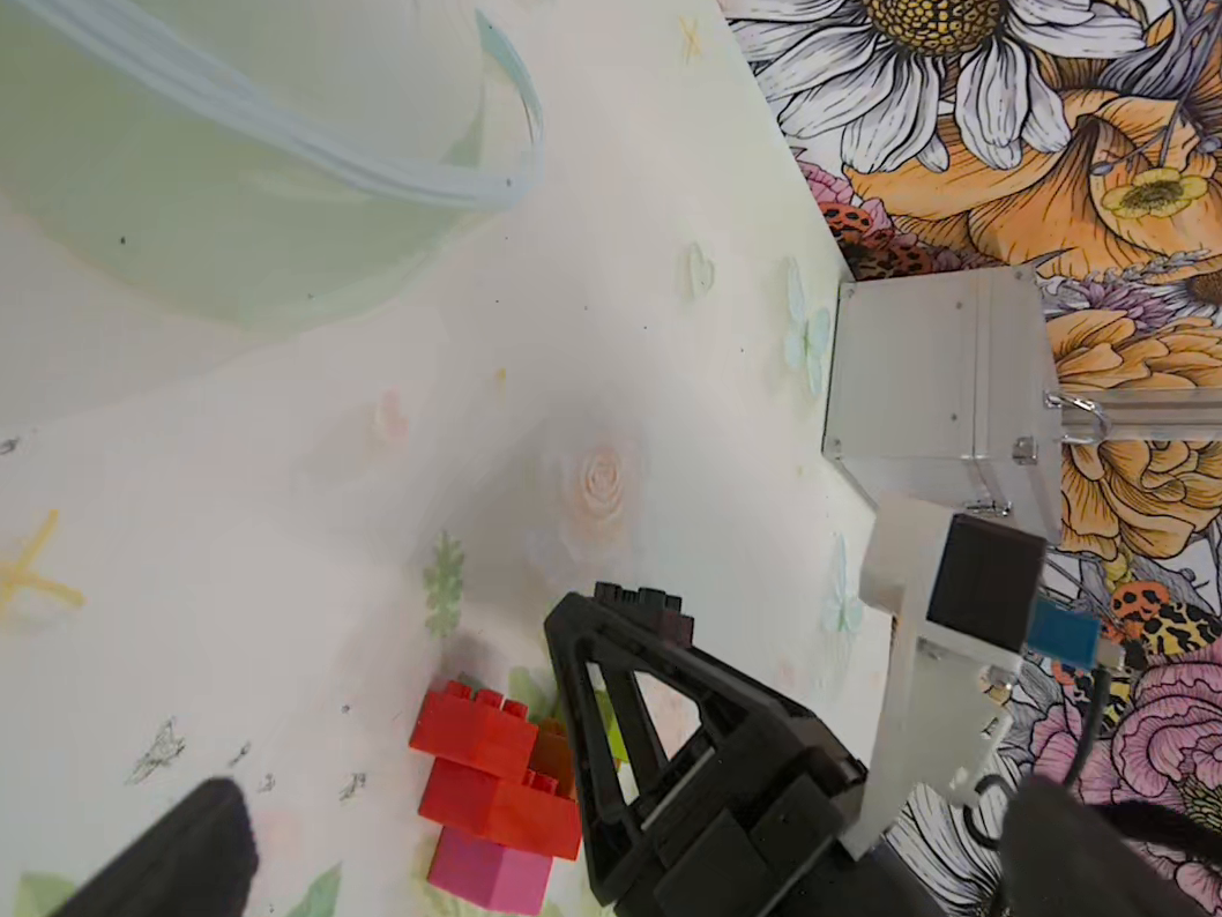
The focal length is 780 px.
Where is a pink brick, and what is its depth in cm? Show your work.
Pixel: (500, 877)
Edges: (433, 858), (545, 890)
Size in the image = sqrt((545 - 433)**2 + (890 - 858)**2) = 116 px
Physical size ~ 4.4 cm
Depth = focal length * physical size / size in the image = 780 * 4.4 / 116 = 29.6 cm
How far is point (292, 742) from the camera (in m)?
0.244
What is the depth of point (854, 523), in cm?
73.4
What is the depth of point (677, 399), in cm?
45.7
